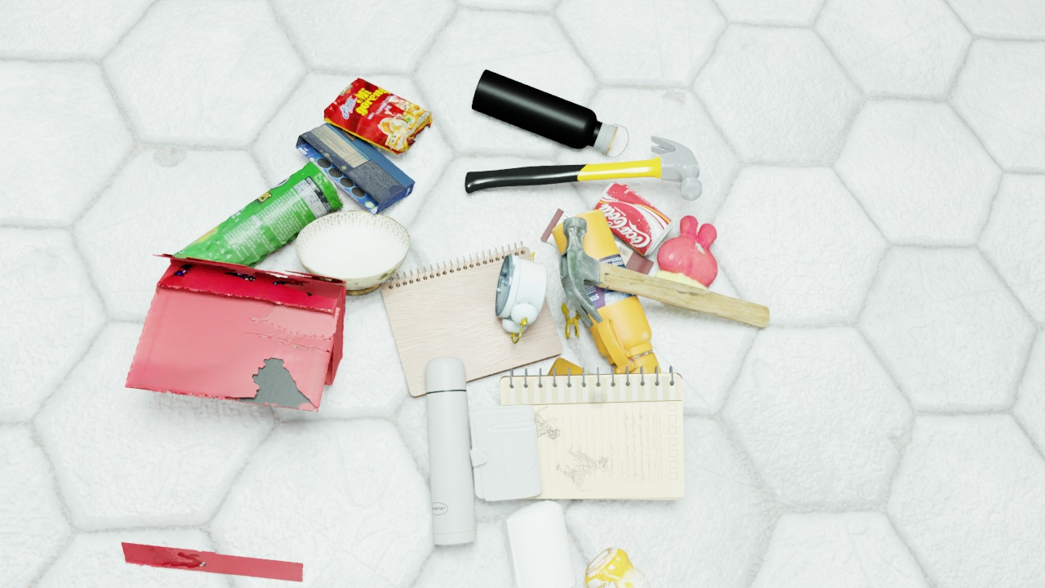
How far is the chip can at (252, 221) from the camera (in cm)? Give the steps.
Opposite edges: (180, 257), (316, 165)
True span across the line of sight ≈ 21.5 cm
Span in pixels = √((316 - 180)² + (257 - 165)²) = 164 px
Focal length ≈ 750 px
Depth = focal length × true span / span in pixels = 750 × 21.5 / 164 = 98.3 cm
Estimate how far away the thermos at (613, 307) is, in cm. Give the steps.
Opposite edges: (580, 214), (643, 371)
True span across the line of sight ≈ 22.6 cm
Span in pixels = √((643 - 580)² + (371 - 214)²) = 169 px
Depth = focal length × true span / span in pixels = 750 × 22.6 / 169 = 100.3 cm
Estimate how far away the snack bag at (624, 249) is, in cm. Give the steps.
Opposite edges: (549, 221), (647, 273)
True span across the line of sight ≈ 15.7 cm
Span in pixels = √((647 - 549)² + (273 - 221)²) = 111 px
Depth = focal length × true span / span in pixels = 750 × 15.7 / 111 = 106.1 cm
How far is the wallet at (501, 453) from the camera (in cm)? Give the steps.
Opposite edges: (505, 405), (505, 500)
True span across the line of sight ≈ 11.5 cm
Span in pixels = 500 - 405 = 95 px
Depth = focal length × true span / span in pixels = 750 × 11.5 / 95 = 90.8 cm
